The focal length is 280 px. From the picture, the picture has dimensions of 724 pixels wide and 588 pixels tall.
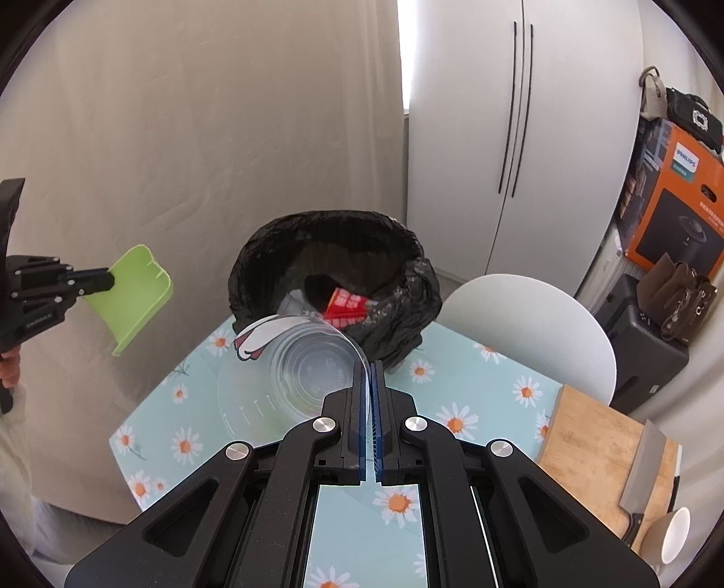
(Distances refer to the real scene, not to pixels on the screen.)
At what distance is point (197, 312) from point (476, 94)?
1258 mm

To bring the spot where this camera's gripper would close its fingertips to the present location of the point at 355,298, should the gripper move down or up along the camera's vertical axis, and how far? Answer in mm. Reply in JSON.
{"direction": "up", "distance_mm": 39}

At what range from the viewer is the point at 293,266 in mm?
449

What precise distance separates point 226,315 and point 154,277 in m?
0.611

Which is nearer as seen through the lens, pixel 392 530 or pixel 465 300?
pixel 392 530

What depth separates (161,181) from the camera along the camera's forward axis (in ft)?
1.438

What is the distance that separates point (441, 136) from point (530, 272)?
2.549ft

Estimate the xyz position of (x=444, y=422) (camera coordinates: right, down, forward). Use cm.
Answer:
(11.7, 17.1, 35.4)

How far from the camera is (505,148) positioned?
35.70 inches

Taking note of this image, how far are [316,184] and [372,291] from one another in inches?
21.14

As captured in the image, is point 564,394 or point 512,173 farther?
point 512,173

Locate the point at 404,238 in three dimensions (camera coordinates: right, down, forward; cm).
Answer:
(5.7, -8.2, 35.9)

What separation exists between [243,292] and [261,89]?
55.6 cm

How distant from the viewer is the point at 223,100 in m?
0.453

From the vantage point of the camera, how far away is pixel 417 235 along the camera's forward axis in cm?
152.0

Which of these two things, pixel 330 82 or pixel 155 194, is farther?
pixel 330 82

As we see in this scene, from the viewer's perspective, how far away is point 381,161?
107.3cm

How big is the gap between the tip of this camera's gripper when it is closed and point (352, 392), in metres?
0.032

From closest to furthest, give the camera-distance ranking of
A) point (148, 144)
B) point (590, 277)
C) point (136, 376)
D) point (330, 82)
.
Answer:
point (148, 144), point (136, 376), point (330, 82), point (590, 277)

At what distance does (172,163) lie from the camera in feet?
1.442

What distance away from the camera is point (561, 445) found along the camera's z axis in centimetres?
28.2

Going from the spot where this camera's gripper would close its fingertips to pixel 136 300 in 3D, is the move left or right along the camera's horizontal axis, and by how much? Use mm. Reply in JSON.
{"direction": "left", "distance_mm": 189}

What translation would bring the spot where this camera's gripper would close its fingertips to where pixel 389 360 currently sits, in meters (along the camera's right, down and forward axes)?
(0.027, 0.024, 0.146)

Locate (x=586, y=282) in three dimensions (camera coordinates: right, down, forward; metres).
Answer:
(1.065, -0.089, 0.998)

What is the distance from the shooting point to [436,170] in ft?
3.877

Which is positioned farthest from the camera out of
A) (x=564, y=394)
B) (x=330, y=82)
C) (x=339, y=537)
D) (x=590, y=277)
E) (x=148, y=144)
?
(x=590, y=277)

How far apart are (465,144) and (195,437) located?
132.0 cm
